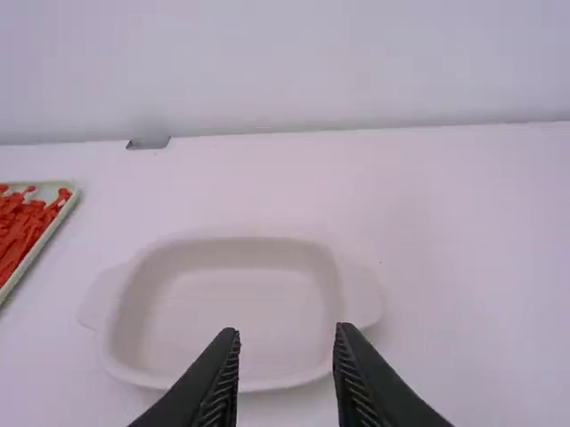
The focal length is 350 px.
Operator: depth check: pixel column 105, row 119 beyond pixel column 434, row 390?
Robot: Yes.
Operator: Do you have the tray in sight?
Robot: Yes.
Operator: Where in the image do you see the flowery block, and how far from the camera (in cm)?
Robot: No flowery block in view.
